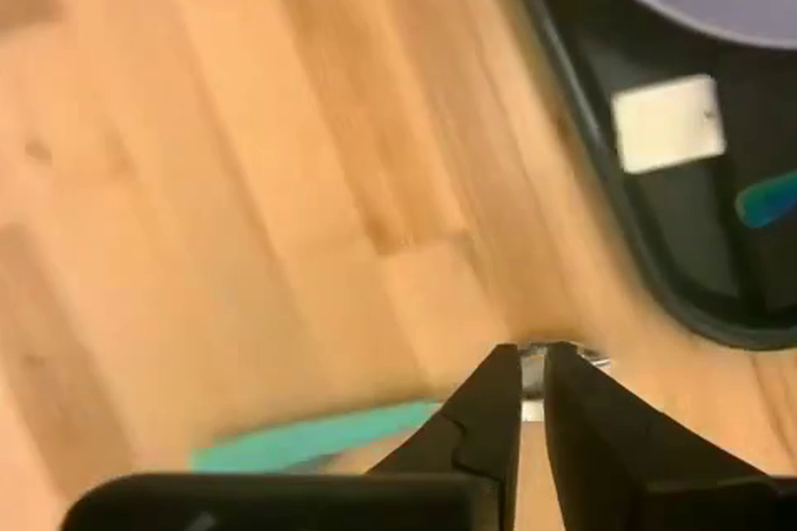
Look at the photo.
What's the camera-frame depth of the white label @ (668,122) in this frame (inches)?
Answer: 9.5
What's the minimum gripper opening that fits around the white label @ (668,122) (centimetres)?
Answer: 4.8
